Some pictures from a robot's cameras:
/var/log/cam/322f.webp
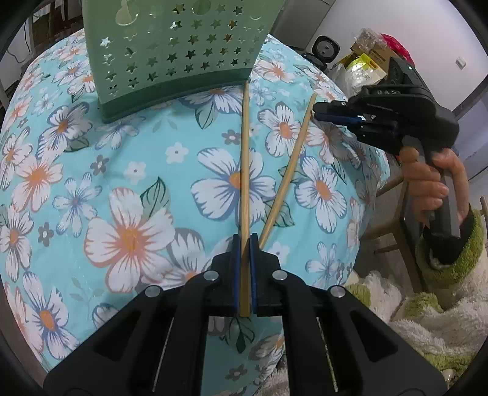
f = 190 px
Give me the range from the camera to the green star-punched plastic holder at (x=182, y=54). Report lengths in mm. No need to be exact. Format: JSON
{"estimate_mm": 125}

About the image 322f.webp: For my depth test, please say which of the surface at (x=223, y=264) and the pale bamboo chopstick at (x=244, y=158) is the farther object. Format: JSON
{"estimate": "pale bamboo chopstick at (x=244, y=158)"}

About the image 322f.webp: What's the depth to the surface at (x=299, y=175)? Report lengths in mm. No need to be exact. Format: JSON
{"estimate_mm": 164}

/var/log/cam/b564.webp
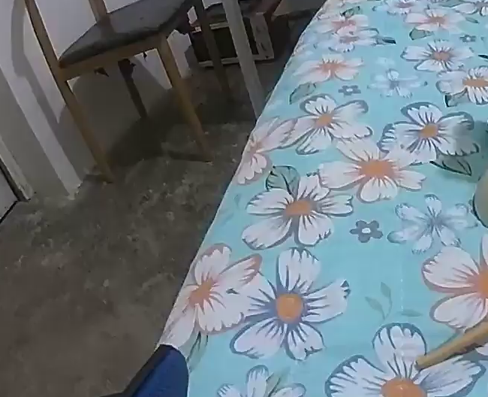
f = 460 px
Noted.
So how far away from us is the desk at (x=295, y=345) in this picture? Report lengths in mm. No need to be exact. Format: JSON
{"estimate_mm": 217}

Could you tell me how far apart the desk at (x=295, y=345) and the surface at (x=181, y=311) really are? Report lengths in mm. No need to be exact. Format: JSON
{"estimate_mm": 76}

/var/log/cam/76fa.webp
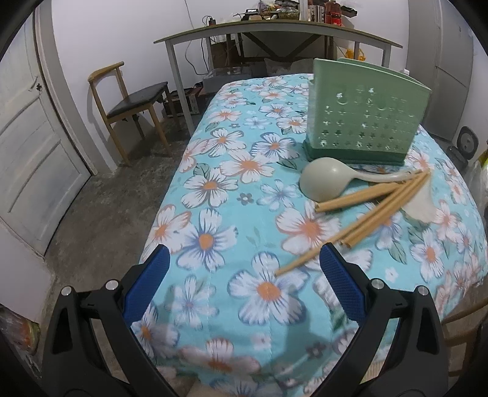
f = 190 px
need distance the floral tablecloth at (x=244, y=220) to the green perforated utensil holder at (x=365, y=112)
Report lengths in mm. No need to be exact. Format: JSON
{"estimate_mm": 201}

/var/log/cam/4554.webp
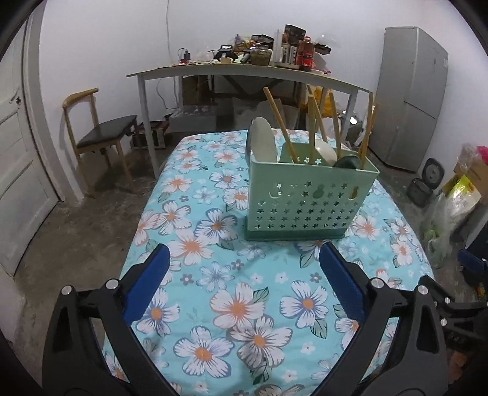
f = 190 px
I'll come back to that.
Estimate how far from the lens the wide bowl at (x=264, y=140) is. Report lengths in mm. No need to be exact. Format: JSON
{"estimate_mm": 218}

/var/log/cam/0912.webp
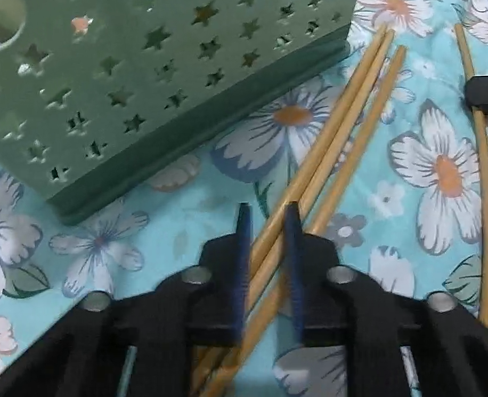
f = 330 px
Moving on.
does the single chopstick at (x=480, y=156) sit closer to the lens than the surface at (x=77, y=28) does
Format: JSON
{"estimate": false}

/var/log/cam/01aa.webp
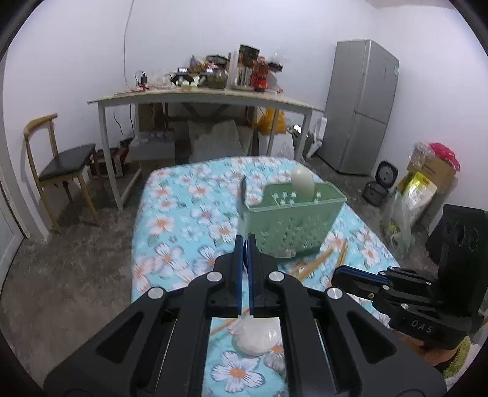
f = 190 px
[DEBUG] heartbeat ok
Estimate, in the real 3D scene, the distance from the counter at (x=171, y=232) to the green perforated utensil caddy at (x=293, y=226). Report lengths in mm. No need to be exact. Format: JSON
{"estimate_mm": 237}

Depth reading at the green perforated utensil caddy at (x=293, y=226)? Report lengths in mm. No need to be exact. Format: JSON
{"estimate_mm": 289}

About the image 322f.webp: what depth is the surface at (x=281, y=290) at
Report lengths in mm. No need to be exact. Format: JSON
{"estimate_mm": 70}

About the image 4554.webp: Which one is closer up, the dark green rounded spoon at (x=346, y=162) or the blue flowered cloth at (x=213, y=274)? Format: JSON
{"estimate": "dark green rounded spoon"}

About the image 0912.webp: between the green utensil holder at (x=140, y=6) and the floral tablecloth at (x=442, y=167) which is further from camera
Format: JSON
{"estimate": "floral tablecloth"}

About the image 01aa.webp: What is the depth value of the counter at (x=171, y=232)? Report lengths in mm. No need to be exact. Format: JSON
{"estimate_mm": 354}

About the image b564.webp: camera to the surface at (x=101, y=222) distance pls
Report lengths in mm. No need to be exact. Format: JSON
{"estimate_mm": 1243}

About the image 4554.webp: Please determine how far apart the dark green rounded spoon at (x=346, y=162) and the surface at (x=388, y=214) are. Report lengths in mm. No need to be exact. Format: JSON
{"estimate_mm": 259}

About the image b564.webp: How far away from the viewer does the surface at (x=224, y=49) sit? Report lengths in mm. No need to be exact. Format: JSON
{"estimate_mm": 1738}

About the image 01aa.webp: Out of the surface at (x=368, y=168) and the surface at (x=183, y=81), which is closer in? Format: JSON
{"estimate": "surface at (x=183, y=81)"}

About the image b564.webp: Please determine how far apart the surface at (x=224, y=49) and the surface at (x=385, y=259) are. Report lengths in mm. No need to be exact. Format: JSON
{"estimate_mm": 1624}

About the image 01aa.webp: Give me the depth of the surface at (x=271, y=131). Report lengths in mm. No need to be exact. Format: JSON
{"estimate_mm": 1434}

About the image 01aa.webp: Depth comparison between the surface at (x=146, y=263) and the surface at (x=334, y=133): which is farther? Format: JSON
{"estimate": "surface at (x=334, y=133)"}

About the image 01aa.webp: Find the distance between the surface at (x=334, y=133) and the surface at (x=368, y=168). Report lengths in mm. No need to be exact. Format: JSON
{"estimate_mm": 665}

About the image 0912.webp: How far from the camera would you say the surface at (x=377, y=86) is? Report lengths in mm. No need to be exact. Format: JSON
{"estimate_mm": 154}

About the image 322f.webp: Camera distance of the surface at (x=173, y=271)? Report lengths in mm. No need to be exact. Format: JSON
{"estimate_mm": 103}

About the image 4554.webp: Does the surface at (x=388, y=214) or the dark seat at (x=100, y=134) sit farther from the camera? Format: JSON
{"estimate": "dark seat at (x=100, y=134)"}

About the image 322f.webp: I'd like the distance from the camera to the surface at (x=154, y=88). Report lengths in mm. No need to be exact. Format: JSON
{"estimate_mm": 139}

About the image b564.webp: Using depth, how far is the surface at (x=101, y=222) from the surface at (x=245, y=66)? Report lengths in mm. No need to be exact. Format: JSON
{"estimate_mm": 576}

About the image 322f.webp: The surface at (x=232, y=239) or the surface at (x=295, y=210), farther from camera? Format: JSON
{"estimate": "surface at (x=295, y=210)"}

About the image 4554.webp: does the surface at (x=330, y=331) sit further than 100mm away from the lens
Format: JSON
{"estimate": true}

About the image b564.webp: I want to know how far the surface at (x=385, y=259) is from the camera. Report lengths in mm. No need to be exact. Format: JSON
{"estimate_mm": 240}

